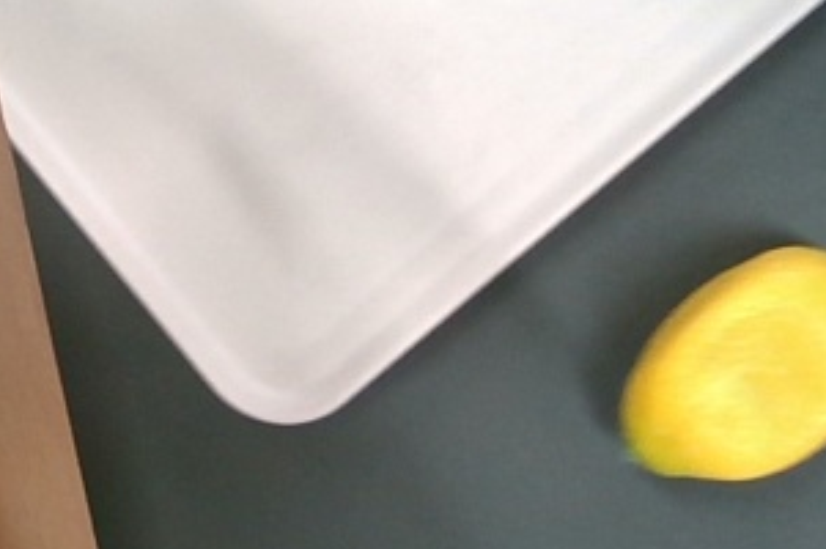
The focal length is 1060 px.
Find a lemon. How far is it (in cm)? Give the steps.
Pixel: (750, 377)
Endpoints: (709, 279), (800, 461)
Span in pixels = sqrt((800 - 709)**2 + (461 - 279)**2) = 203 px
Real span ~ 6.0 cm
Depth = focal length * real span / span in pixels = 1060 * 6.0 / 203 = 31.3 cm
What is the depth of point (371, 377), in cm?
38.5
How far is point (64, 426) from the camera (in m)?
0.226
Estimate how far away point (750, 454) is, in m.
0.318
